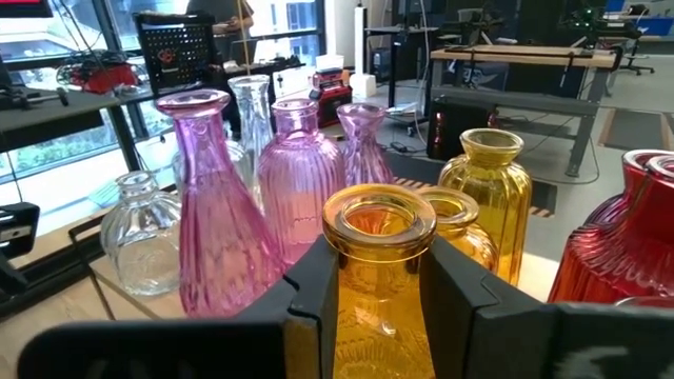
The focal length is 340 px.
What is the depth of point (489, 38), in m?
3.082
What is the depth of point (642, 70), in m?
5.112
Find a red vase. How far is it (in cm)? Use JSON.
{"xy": [616, 266], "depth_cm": 12.9}
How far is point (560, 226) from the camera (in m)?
2.016
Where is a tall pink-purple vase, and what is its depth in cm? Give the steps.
Position in the image: (300, 168)
Opposite edges: (260, 186), (344, 174)
Apparent size = sqrt((344 - 260)^2 + (186 - 174)^2) = 85 px
Real size: about 5.9 cm
Depth = focal length * real size / apparent size = 340 * 5.9 / 85 = 23.6 cm
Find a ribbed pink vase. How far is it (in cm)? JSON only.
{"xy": [361, 116], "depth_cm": 25.9}
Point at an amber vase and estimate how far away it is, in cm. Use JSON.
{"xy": [377, 216], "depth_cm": 10.4}
